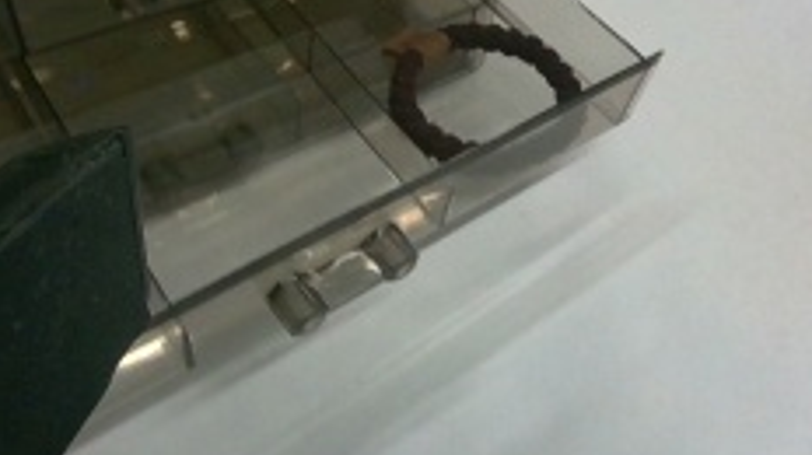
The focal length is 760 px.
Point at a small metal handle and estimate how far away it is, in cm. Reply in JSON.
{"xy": [379, 260], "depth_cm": 17.7}
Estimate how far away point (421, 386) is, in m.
0.207
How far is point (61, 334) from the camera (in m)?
0.071
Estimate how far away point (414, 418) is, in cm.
20.1
